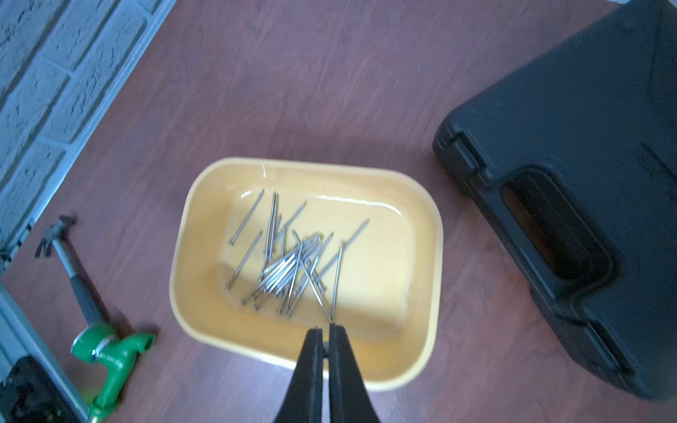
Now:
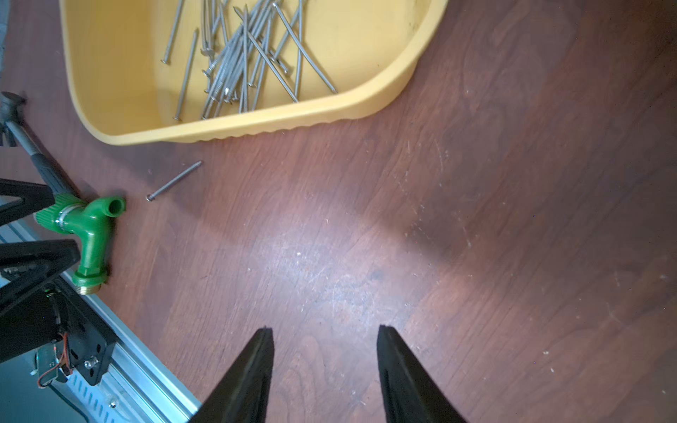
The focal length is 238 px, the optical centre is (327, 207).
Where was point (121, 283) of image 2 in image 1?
[132, 411]
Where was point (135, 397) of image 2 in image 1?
out of view
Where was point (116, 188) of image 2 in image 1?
[150, 322]
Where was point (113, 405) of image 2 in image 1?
out of view
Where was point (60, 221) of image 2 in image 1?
[96, 353]
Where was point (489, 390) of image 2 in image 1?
out of view
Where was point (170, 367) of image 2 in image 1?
out of view
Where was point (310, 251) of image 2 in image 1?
hidden
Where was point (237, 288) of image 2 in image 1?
out of view
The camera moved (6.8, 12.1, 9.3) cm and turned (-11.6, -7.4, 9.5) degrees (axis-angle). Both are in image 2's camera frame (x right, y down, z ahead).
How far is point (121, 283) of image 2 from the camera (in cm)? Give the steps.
Same point in image 1: (132, 411)
Lens distortion: small, but non-square pixels can throw off triangulation
Depth by eye ≈ 26.4 cm
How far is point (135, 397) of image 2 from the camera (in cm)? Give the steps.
Same point in image 1: out of view, so can't triangulate
Depth by eye ≈ 26.5 cm
